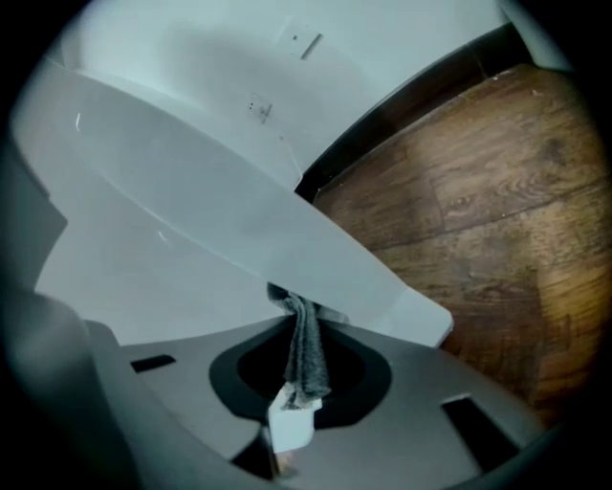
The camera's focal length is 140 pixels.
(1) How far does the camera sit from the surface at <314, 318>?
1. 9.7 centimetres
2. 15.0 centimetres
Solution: 1.
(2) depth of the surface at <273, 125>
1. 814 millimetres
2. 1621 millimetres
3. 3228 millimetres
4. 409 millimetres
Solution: 4.
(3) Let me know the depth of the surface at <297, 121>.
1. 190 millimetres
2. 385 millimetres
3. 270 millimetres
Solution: 2.
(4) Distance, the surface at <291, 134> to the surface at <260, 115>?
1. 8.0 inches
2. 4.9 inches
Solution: 2.
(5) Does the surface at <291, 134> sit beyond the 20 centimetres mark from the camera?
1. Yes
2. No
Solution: 1.
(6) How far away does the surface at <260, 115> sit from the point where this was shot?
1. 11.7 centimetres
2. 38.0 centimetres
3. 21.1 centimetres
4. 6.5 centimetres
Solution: 2.
